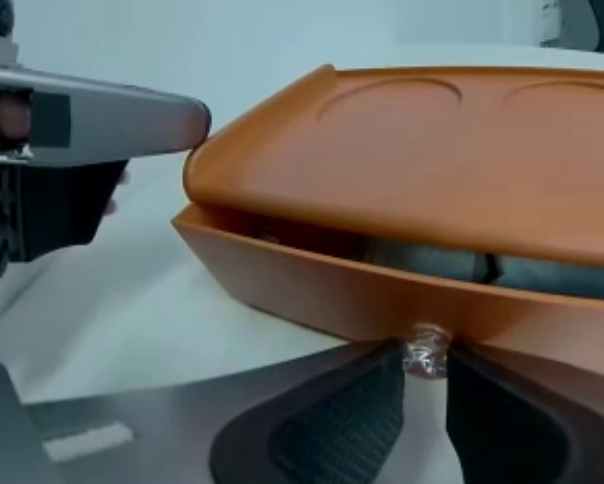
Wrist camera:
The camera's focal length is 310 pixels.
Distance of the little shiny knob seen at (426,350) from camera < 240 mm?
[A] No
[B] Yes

[B] Yes

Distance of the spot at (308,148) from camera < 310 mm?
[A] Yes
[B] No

[A] Yes

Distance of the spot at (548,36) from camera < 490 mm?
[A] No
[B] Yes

[A] No

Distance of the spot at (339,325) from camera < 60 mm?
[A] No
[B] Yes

[A] No

